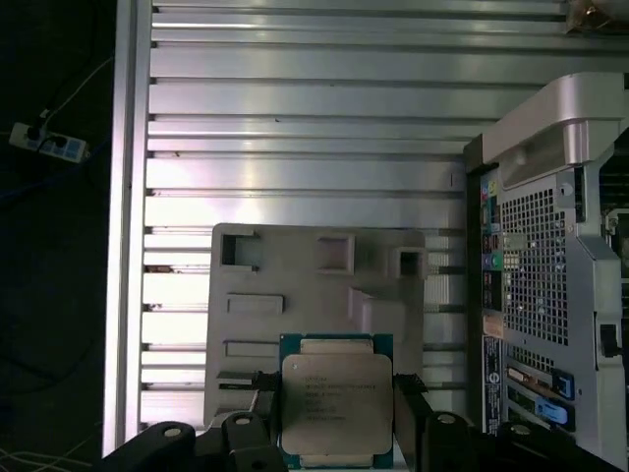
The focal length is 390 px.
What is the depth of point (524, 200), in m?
0.313
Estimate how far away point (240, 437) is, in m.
0.099
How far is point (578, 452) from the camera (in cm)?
9.2
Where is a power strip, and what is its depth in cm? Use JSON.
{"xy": [73, 151], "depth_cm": 119.9}
